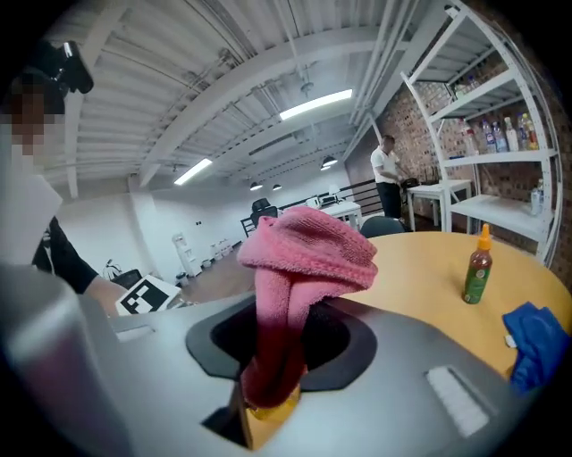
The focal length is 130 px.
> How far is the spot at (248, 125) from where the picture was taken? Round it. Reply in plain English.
In this image, the depth of the spot at (248, 125) is roughly 258 cm.
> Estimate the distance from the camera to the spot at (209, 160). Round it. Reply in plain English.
Judging by eye, the spot at (209, 160) is 237 cm from the camera.
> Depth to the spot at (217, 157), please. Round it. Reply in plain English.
The distance between the lens and the spot at (217, 157) is 346 cm.
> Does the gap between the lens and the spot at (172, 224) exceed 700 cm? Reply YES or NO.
NO
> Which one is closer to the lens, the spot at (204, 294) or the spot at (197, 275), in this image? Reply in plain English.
In this photo, of the spot at (204, 294) and the spot at (197, 275), the one closer to the camera is the spot at (204, 294).
